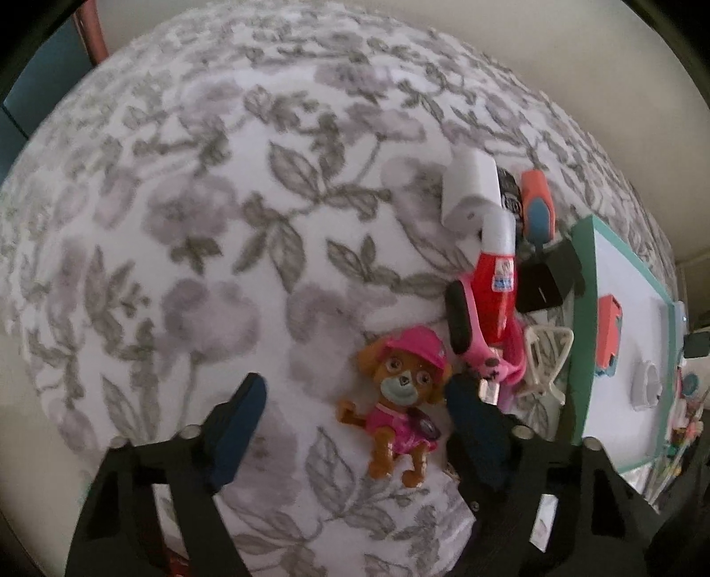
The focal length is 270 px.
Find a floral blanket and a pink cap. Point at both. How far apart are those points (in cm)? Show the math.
Floral blanket: at (225, 207), depth ≈ 15.1 cm
Pink cap: at (420, 341), depth ≈ 11.9 cm
Difference in the image plane ≈ 13.5 cm
Depth difference = 15.1 - 11.9 = 3.2 cm
Distance = √(difference in the image plane² + depth difference²) = √(13.5² + 3.2²) = 13.9 cm
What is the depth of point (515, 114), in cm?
21.9
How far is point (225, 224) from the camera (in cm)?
14.9
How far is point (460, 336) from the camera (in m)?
0.131
